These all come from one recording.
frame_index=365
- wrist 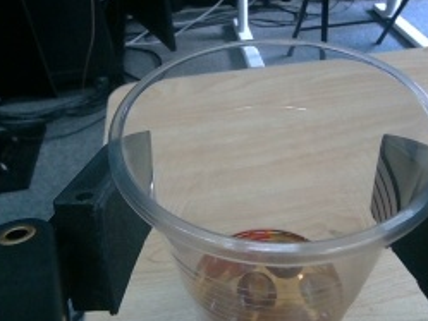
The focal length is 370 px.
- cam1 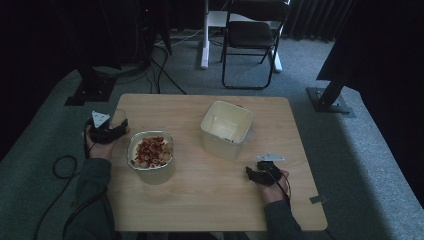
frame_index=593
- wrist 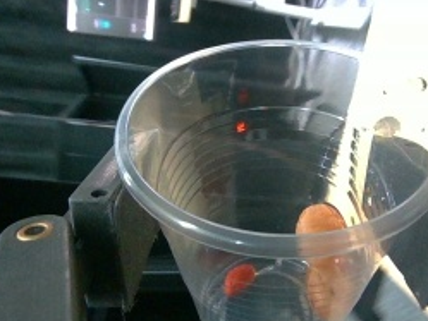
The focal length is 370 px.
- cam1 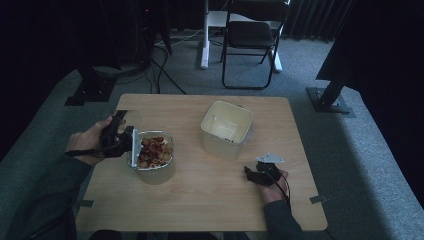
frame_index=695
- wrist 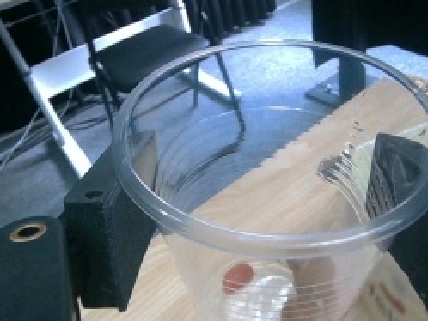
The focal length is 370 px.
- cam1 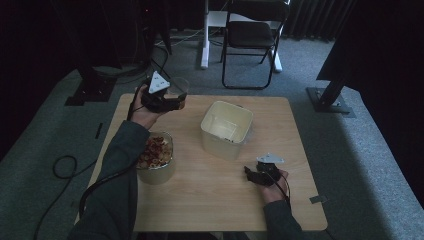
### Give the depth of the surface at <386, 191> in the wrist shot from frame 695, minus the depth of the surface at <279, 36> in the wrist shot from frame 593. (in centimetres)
-196.9

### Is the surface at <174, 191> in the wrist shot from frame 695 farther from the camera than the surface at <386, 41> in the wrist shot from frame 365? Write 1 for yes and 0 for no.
0

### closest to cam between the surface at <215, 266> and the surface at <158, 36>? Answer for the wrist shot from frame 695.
surface at <215, 266>

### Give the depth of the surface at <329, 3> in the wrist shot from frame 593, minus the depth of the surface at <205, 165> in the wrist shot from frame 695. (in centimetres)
165.3

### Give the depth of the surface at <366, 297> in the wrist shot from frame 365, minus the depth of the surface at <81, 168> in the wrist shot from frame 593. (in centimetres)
-121.9

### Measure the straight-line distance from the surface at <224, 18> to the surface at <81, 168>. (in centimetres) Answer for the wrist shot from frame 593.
112.4

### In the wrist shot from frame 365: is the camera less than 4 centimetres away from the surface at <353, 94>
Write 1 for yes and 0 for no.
0

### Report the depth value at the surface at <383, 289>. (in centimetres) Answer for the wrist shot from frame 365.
19.3

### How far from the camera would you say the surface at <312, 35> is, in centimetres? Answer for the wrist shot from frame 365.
167.0

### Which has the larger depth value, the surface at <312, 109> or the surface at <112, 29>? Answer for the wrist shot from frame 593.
surface at <112, 29>

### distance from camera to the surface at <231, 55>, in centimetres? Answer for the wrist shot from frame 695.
11.7

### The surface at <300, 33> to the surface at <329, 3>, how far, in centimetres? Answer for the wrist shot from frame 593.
29.1

